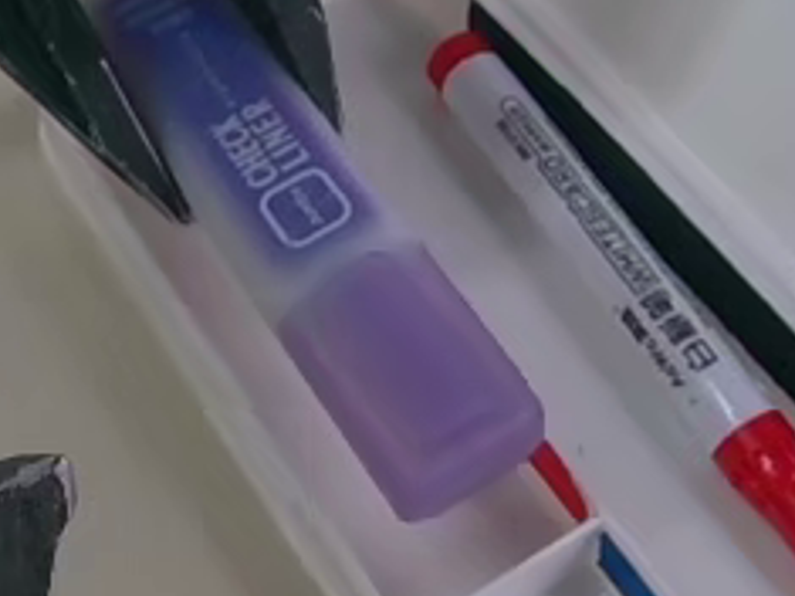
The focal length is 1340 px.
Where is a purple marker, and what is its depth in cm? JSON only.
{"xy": [387, 340], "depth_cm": 19.4}
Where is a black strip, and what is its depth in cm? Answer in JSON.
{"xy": [769, 340], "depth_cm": 22.7}
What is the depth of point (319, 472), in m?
0.220
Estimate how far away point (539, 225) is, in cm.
24.7
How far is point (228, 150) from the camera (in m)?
0.209
